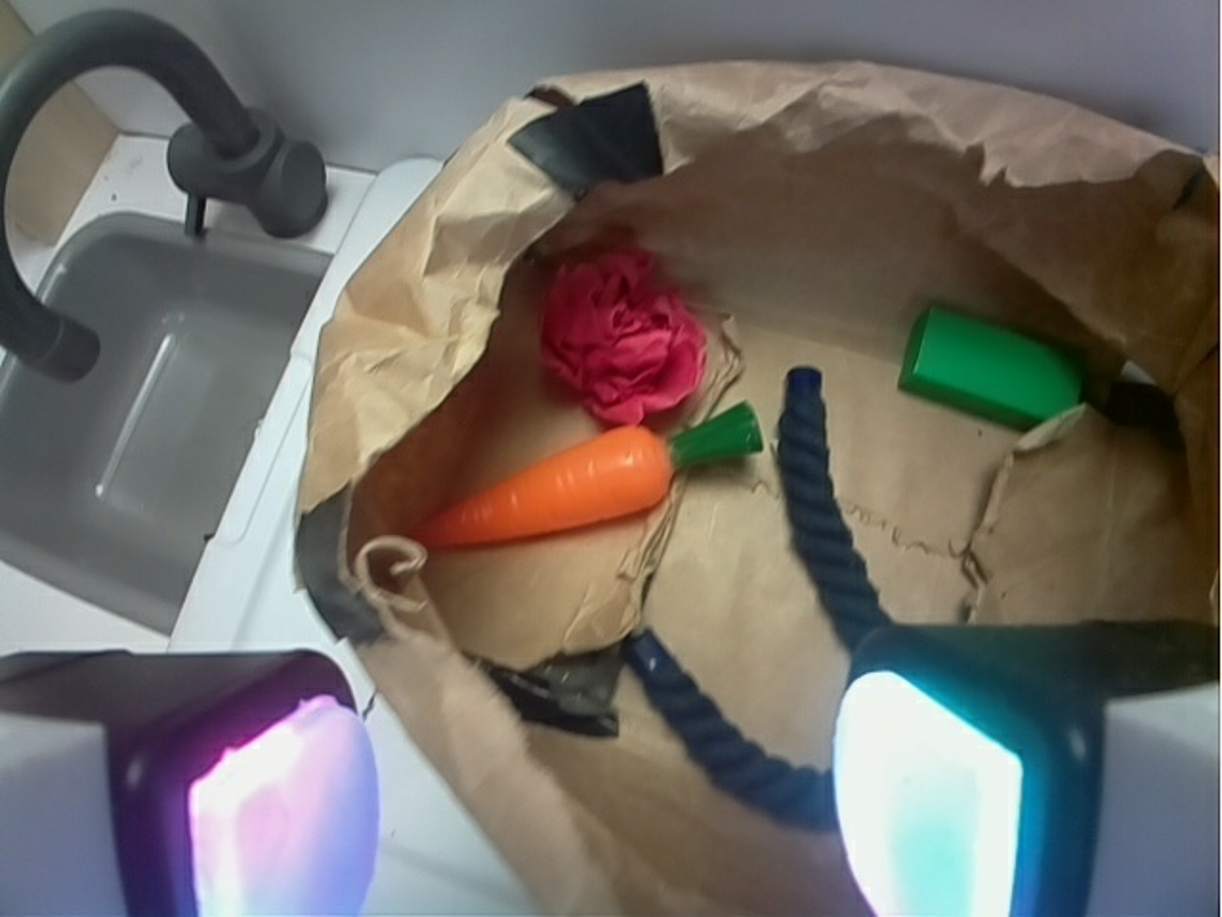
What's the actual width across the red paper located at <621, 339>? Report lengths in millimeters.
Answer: 53
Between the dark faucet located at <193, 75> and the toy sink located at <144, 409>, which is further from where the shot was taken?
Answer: toy sink
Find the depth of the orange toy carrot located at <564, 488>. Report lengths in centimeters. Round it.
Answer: 21
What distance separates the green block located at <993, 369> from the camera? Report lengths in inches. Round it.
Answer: 9
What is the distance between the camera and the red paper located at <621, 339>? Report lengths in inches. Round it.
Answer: 8
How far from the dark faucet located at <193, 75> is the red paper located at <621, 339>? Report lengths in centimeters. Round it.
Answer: 20
